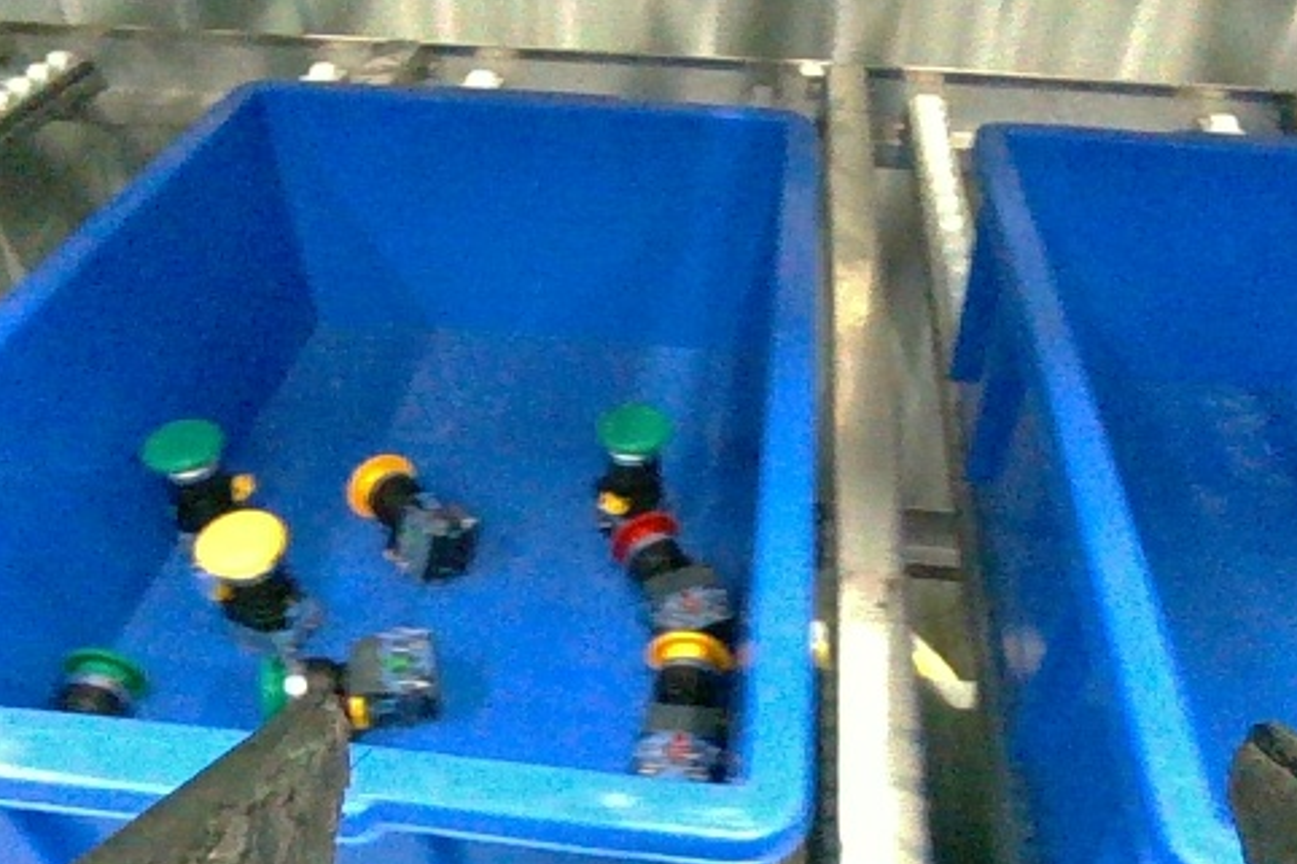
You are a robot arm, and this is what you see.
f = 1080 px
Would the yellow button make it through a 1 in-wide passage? No.
